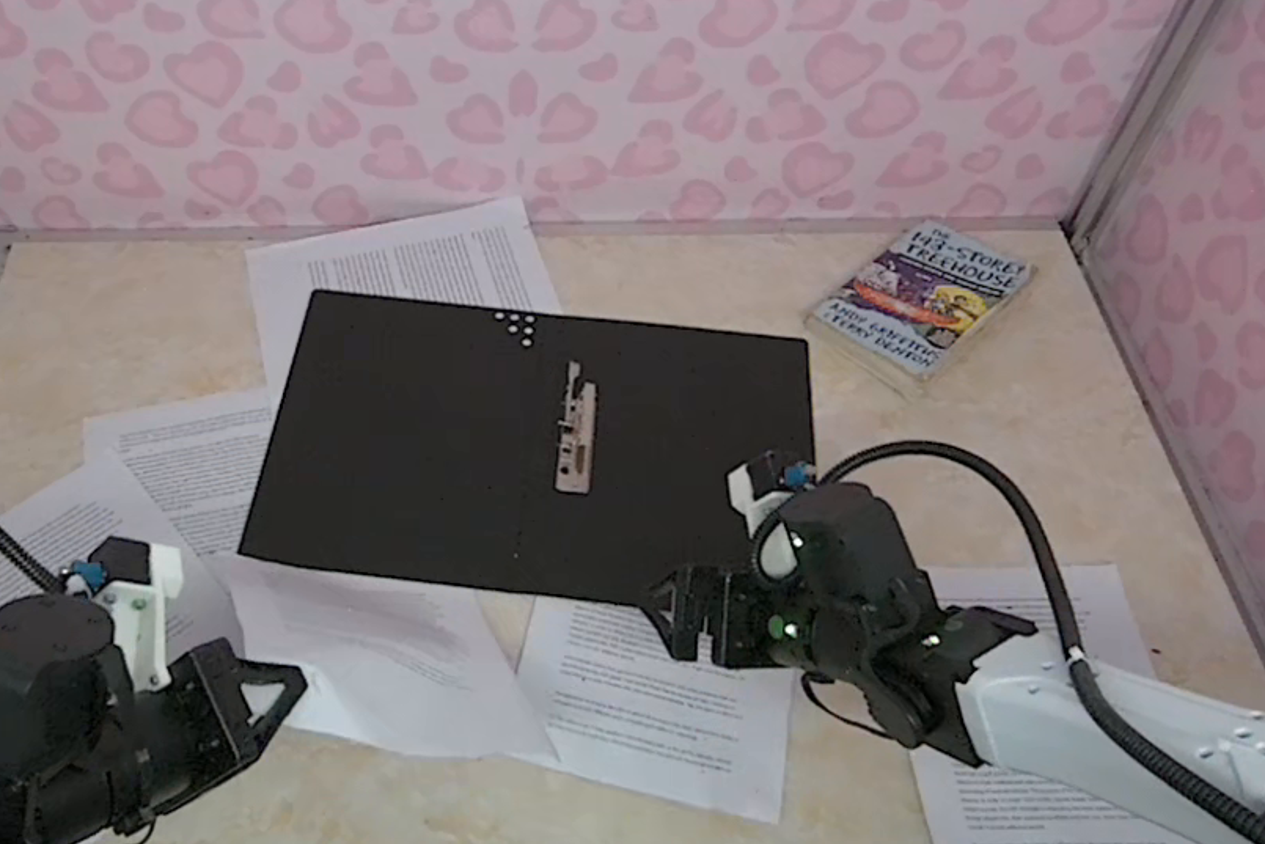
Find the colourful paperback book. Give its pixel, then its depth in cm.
(923, 297), 114.7 cm
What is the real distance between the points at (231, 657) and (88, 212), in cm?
73.1
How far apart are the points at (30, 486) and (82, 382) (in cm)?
12.4
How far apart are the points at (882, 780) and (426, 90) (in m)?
0.715
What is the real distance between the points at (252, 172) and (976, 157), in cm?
74.6
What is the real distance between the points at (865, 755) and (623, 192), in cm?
59.6
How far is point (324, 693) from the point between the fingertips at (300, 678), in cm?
1.7
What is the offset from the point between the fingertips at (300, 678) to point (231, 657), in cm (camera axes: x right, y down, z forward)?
-2.7, -3.3, -7.7
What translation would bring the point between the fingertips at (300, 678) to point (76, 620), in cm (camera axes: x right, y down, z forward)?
-8.4, -7.5, -16.1
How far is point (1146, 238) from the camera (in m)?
1.188
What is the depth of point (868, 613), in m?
0.689
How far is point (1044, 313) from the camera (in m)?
1.155
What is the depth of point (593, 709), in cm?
90.4
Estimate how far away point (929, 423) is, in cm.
108.4
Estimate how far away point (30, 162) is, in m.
1.203
